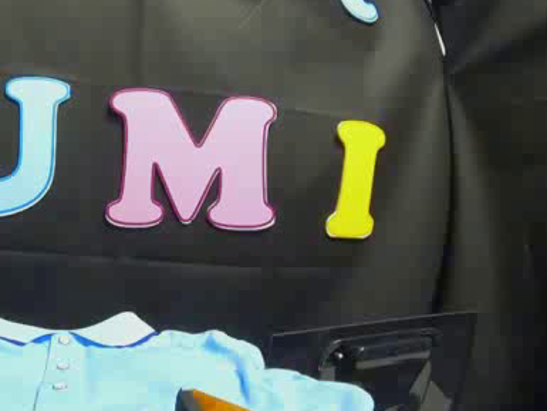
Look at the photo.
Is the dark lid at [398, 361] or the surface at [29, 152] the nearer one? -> Looks like the dark lid at [398, 361].
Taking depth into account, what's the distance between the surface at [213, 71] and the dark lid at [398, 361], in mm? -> Best guess: 746 mm.
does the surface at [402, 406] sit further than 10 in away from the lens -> yep
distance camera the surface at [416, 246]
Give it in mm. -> 1222 mm or so.
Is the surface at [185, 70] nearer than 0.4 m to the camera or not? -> nope
